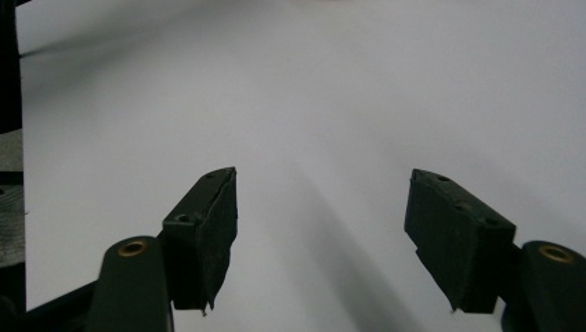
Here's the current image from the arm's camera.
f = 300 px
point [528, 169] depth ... 16.0 cm
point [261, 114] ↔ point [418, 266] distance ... 14.4 cm
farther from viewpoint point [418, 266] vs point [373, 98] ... Point [373, 98]
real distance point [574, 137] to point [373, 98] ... 11.2 cm
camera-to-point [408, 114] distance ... 19.6 cm
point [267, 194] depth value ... 18.6 cm
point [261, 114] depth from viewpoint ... 22.3 cm
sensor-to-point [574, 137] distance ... 16.4 cm
